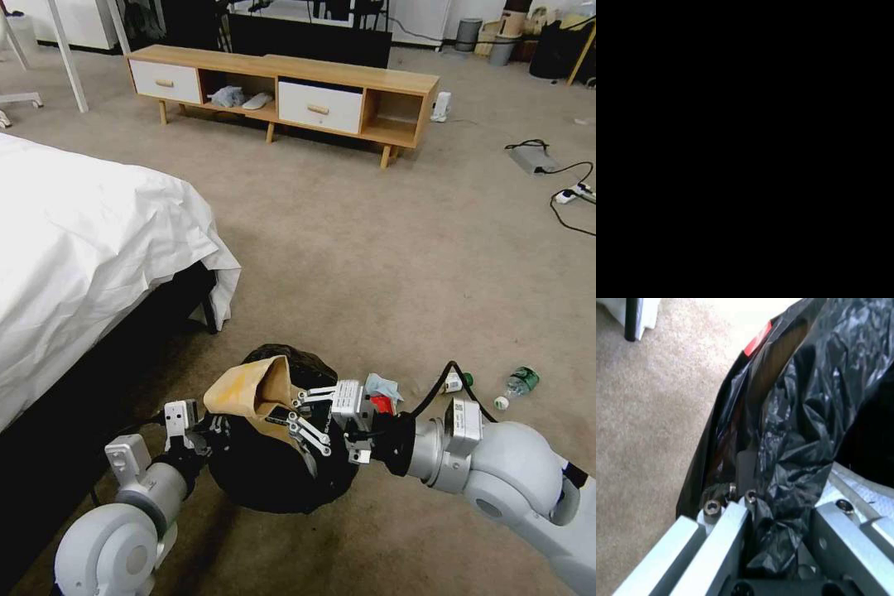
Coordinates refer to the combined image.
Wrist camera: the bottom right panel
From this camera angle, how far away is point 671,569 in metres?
0.07

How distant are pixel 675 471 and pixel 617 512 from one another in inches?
4.85

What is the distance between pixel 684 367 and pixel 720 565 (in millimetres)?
570

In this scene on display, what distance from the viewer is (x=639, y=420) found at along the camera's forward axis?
1.461ft

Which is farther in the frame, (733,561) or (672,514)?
(672,514)

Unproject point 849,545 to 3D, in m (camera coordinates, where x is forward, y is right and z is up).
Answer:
(0.076, 0.039, -0.028)

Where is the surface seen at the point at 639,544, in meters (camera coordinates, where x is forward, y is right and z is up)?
(0.353, -0.185, -0.129)

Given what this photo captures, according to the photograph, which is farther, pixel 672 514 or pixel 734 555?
pixel 672 514

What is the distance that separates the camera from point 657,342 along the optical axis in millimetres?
565

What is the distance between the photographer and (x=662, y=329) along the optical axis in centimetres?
59.5

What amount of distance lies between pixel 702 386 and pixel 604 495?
12.94 inches

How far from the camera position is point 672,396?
517 millimetres

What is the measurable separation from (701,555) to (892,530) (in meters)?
0.08

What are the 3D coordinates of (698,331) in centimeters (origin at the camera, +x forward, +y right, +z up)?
(67.7, -15.8, 29.0)

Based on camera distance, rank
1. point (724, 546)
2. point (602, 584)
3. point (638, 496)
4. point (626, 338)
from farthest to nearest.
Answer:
1. point (626, 338)
2. point (638, 496)
3. point (602, 584)
4. point (724, 546)

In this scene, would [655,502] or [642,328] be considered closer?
[655,502]

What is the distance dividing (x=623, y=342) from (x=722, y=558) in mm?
576

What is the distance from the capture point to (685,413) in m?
0.52

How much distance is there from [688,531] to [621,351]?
537 mm

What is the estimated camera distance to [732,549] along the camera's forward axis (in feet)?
0.26

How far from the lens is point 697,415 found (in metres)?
0.53

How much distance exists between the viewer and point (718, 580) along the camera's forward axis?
2.75 inches

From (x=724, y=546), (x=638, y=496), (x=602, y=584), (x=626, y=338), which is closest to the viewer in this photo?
(x=724, y=546)
